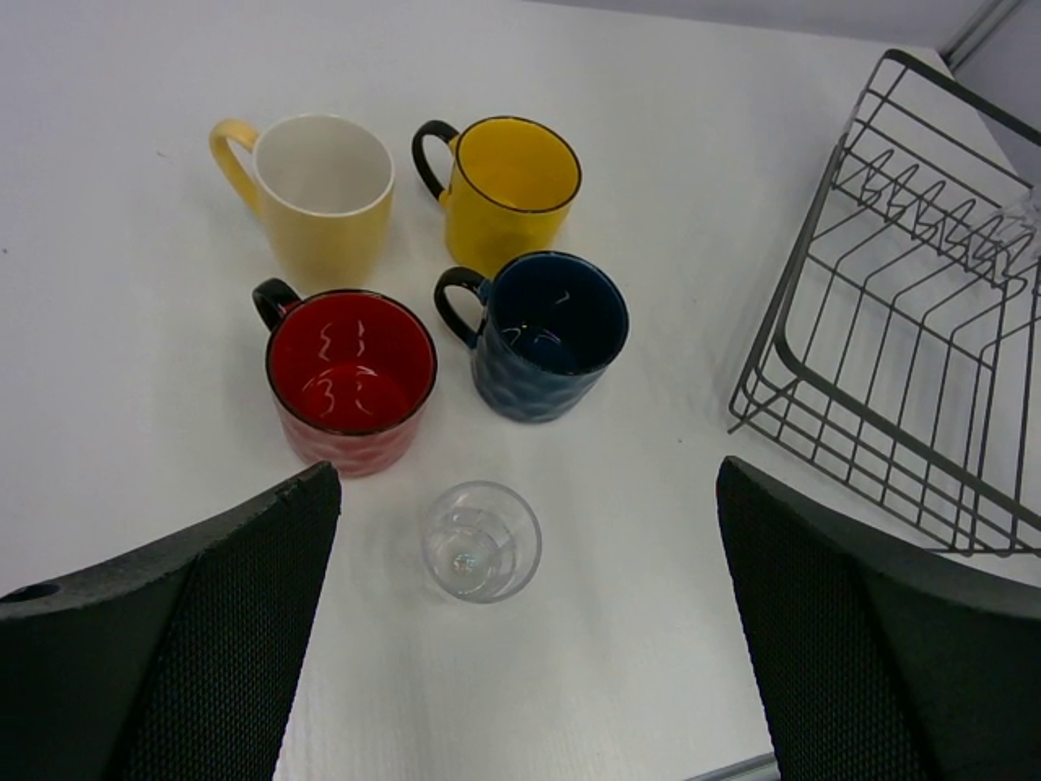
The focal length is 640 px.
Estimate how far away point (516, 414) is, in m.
0.427
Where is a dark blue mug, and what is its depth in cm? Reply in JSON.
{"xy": [550, 332], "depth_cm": 46.2}
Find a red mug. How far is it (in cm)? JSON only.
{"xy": [352, 358], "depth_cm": 40.6}
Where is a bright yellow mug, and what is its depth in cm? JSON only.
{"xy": [514, 183], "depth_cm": 48.5}
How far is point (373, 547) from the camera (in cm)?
38.1
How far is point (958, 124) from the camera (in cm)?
76.0
